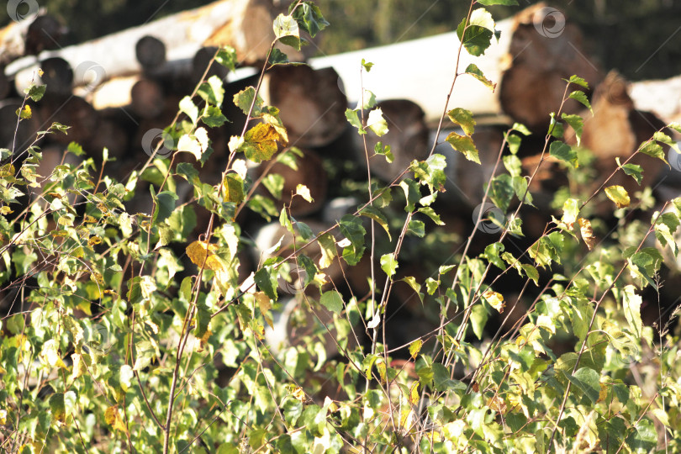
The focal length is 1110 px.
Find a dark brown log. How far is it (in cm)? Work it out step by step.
Pixel: (618, 135)
Edge pixels: (606, 76), (633, 203)
Apparent size = sqrt((633 - 606)^2 + (203 - 76)^2) = 130 px
Real size: about 34.5 cm
Distance from the camera = focal length * real size / apparent size = 1110 * 34.5 / 130 = 294.6 cm
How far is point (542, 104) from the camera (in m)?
2.82
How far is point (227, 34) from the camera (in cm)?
251.6
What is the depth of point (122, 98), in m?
2.47
